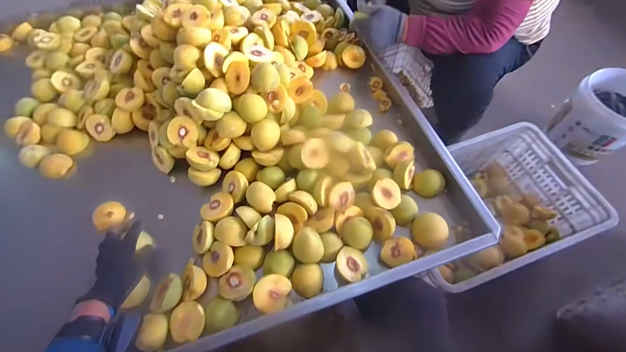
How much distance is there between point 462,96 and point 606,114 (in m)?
0.582

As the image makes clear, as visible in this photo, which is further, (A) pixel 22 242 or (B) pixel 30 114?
(A) pixel 22 242

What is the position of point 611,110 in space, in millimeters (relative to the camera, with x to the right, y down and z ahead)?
(994, -219, 960)

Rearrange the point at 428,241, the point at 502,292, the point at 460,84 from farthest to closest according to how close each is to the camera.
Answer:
1. the point at 502,292
2. the point at 460,84
3. the point at 428,241

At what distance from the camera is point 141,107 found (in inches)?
27.96

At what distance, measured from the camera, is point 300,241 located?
21.32 inches

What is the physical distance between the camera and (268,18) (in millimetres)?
753

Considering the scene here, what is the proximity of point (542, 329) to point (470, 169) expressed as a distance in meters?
0.535

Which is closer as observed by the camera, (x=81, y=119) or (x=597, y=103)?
(x=81, y=119)

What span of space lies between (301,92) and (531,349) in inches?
40.44

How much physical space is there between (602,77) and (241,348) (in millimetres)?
1438

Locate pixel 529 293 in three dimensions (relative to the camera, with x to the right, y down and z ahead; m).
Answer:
(0.663, 0.361, 0.884)

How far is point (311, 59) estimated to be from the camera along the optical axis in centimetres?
80.0

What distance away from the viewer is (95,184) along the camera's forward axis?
0.704 m

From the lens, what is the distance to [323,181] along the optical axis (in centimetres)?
59.4

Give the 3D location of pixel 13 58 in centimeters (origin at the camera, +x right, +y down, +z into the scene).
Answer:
(-103.9, -40.6, 99.8)

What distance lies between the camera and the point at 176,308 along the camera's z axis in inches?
20.07

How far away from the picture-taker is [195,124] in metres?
0.627

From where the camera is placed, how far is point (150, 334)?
1.584 ft

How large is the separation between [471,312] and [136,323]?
3.255 feet

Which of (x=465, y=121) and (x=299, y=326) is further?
(x=465, y=121)

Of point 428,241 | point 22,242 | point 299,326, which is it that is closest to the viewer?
point 428,241

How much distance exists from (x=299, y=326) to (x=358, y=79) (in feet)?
2.356
